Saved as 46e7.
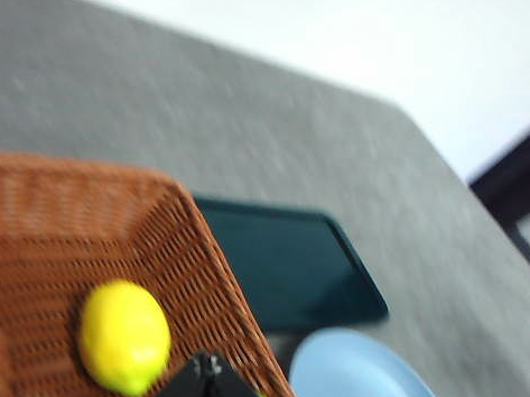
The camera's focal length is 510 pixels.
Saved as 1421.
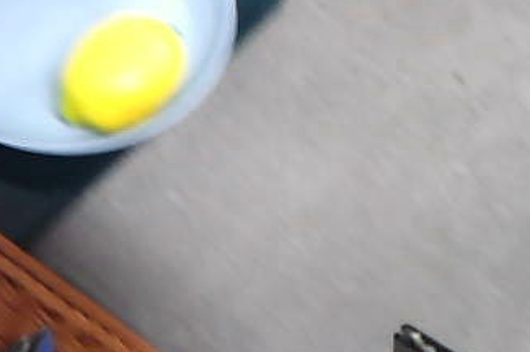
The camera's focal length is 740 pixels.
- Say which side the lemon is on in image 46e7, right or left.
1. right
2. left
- 2.
